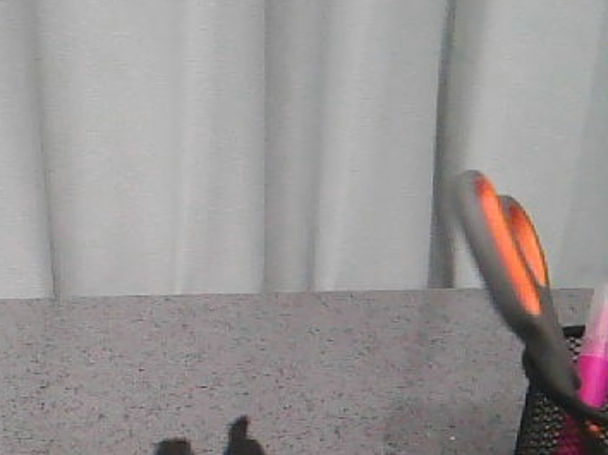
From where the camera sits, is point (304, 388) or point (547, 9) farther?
point (547, 9)

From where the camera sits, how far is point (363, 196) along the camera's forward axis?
25.08 inches

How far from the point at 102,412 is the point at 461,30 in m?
0.380

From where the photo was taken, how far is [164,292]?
0.638 metres

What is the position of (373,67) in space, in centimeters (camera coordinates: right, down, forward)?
(4.7, -11.0, 59.9)

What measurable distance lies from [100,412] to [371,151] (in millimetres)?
276

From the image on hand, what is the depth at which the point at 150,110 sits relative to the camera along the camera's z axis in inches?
23.31

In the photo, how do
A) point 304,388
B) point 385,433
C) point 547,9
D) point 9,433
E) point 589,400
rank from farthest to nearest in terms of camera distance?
1. point 547,9
2. point 304,388
3. point 385,433
4. point 9,433
5. point 589,400

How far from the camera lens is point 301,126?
63.0cm

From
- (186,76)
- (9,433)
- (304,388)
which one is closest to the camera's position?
(9,433)

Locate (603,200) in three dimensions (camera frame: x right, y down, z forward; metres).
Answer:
(0.230, -0.021, 0.693)

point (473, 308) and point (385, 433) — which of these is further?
point (473, 308)

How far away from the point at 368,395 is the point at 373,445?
5.2cm

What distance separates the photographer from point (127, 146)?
60.3 cm

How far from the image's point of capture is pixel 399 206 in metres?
0.655

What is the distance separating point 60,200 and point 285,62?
19.2cm

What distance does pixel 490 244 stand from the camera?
34.3cm

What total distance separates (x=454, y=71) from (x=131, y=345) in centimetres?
31.6

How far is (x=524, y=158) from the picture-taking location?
660 millimetres

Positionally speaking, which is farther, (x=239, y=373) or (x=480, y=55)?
(x=480, y=55)

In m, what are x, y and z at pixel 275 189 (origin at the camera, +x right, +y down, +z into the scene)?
(-0.022, -0.029, 0.643)

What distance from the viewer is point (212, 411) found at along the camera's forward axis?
0.487 m

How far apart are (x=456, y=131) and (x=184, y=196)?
21.7 cm
